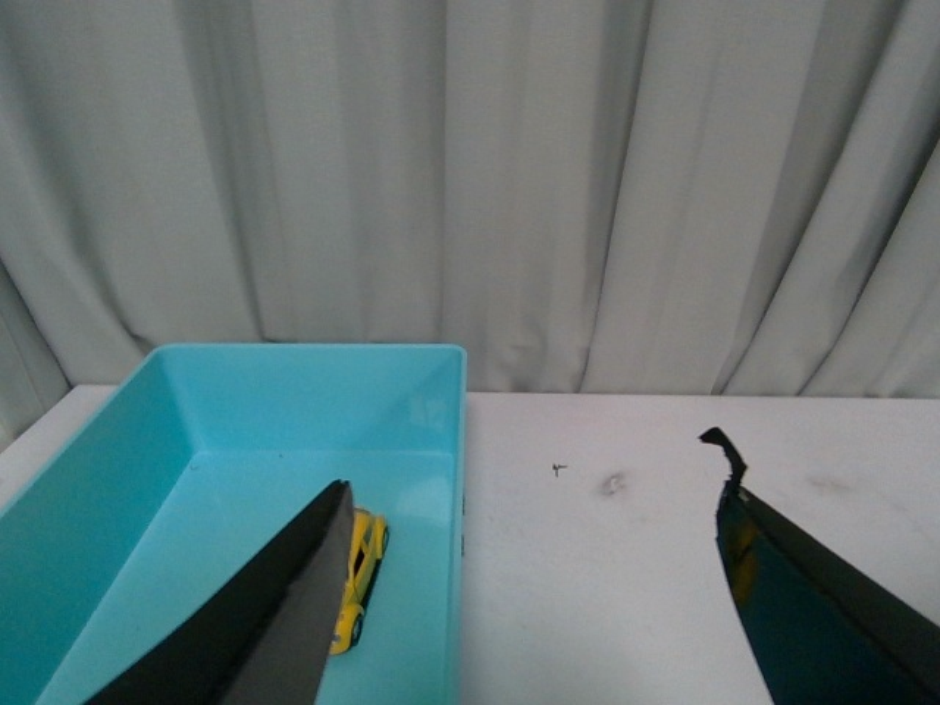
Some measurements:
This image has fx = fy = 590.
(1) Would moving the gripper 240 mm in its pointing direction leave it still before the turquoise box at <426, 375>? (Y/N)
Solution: Y
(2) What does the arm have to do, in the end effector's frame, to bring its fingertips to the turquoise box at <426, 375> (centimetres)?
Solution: 4.2 cm to the left; 17.0 cm down; 31.5 cm forward
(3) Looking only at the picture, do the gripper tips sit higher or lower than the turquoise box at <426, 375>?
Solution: lower
